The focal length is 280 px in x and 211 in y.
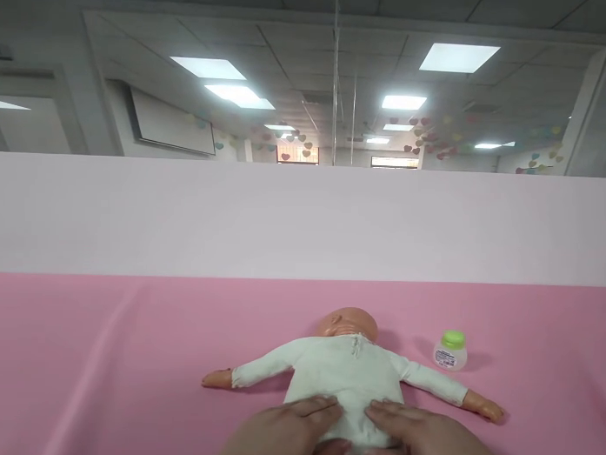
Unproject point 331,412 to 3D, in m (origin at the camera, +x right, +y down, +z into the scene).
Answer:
(0.032, 0.293, 0.296)

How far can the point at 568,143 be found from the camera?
218.2 cm

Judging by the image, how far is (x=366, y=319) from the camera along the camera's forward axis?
1.674 ft

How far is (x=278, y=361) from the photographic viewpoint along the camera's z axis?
1.393 feet

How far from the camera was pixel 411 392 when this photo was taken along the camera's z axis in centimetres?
38.6

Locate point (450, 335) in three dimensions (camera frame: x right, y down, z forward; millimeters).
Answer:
(259, 254, 424)

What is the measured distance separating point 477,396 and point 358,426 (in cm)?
20.6

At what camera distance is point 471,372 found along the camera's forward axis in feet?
1.368

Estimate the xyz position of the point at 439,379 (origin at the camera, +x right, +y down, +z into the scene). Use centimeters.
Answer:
(21.5, 32.5, 37.3)

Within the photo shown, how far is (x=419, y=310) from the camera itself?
650 millimetres

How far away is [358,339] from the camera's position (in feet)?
1.422

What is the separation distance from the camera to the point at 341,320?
1.620ft

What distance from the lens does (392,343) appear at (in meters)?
0.532
